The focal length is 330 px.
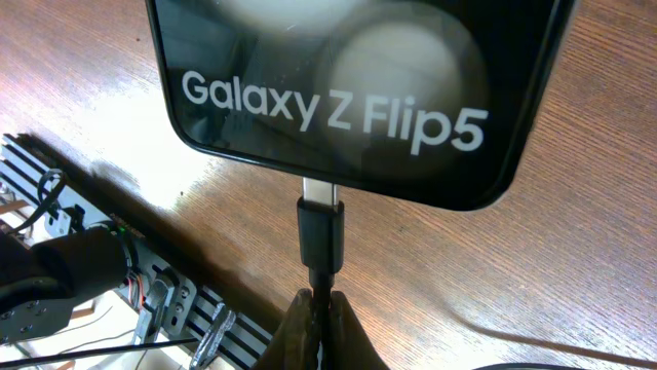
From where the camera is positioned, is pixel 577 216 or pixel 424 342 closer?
pixel 577 216

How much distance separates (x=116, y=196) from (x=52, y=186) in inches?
2.50

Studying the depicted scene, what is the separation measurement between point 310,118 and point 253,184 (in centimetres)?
24.2

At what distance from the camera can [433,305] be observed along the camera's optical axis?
0.257m

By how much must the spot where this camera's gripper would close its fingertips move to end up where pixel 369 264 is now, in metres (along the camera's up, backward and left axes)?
(-0.030, -0.175, -0.035)

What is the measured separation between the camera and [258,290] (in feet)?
1.021

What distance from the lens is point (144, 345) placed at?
302 millimetres

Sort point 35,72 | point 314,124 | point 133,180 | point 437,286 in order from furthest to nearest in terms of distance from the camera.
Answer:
point 35,72 → point 133,180 → point 437,286 → point 314,124

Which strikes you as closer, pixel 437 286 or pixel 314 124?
pixel 314 124

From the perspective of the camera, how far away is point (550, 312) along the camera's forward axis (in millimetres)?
228

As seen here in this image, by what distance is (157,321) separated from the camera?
0.312 m

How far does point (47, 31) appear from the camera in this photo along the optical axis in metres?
0.353

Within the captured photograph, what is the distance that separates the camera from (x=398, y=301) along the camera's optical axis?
10.47 inches

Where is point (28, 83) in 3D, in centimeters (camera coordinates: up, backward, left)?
(11.4, -37.6, 33.9)

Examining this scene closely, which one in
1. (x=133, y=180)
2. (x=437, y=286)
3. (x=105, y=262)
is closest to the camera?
(x=437, y=286)

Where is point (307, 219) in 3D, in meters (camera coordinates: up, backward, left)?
(-0.009, -0.082, 0.004)

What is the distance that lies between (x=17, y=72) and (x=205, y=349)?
1.242 ft

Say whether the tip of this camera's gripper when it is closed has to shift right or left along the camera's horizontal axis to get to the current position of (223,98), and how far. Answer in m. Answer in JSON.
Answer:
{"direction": "left", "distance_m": 0.020}

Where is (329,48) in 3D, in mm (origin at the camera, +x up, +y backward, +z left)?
(22, -54, -1)

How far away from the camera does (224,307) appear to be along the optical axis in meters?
0.297

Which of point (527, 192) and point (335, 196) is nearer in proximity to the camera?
point (335, 196)

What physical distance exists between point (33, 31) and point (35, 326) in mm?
314

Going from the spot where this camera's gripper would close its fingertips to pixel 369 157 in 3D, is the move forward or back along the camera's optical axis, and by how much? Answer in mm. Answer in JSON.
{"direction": "back", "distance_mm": 35}

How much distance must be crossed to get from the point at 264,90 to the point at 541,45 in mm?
44

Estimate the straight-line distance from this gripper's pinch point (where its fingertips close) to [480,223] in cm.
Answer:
17.8

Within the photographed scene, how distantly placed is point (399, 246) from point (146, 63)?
0.936ft

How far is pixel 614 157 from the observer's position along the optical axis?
202 millimetres
